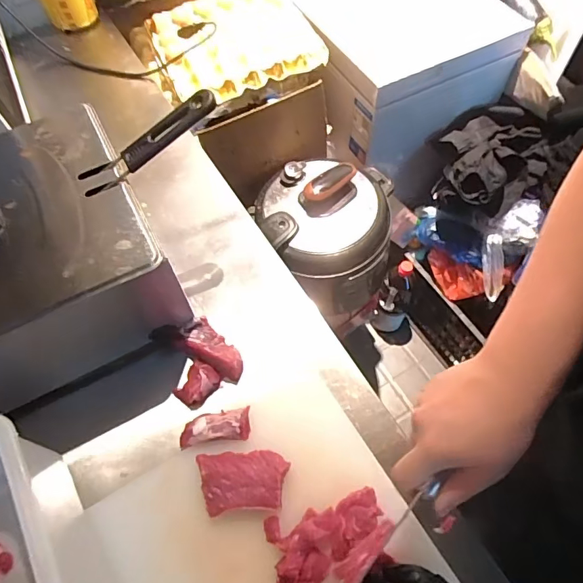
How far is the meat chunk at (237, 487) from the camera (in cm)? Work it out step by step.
Opposite edges: (196, 463), (290, 463)
Real size ≈ 9.9 cm
Size in the image = 290 - 196 = 94 px
Focal length ≈ 450 px
Depth = focal length × real size / size in the image = 450 × 9.9 / 94 = 47.4 cm
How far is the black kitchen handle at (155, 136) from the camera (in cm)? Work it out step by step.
Opposite edges: (85, 192), (215, 100)
Real size ≈ 17.6 cm
Size in the image = √((215 - 85)² + (192 - 100)²) = 159 px
Depth = focal length × real size / size in the image = 450 × 17.6 / 159 = 49.8 cm
